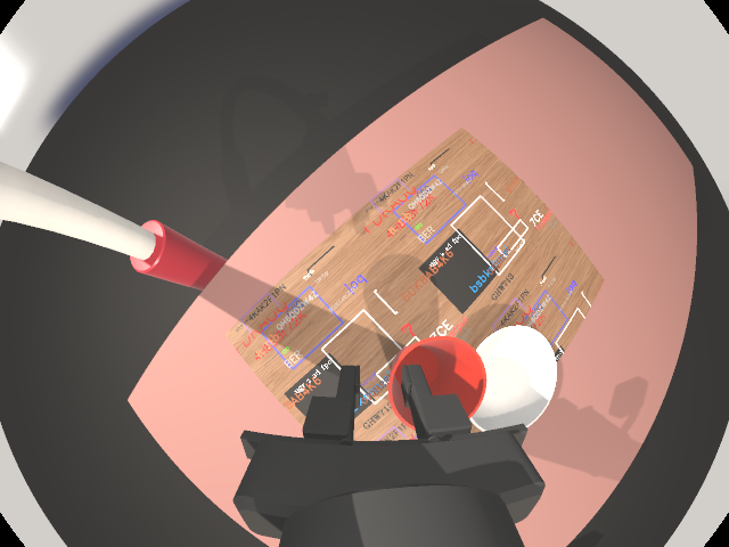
- What's the range from the camera to the cup located at column 440, row 373 (mm)? Roughly is fine.
- 313 millimeters.
- What's the range from the camera to the surface at column 524, row 101 (mm)? Roughly is fine.
- 420 millimeters.
- What's the range from the camera to the bowl located at column 515, row 377 (mm)? Roughly is fine.
- 315 millimeters.
- What's the range from the camera to the surface at column 286, row 328 (mm)? Roughly is fine.
- 335 millimeters.
- What's the range from the camera to the surface at column 309, row 195 (mm)? Roughly is fine.
- 372 millimeters.
- What's the range from the camera to the surface at column 399, row 442 (mm)? Roughly is fine.
- 93 millimeters.
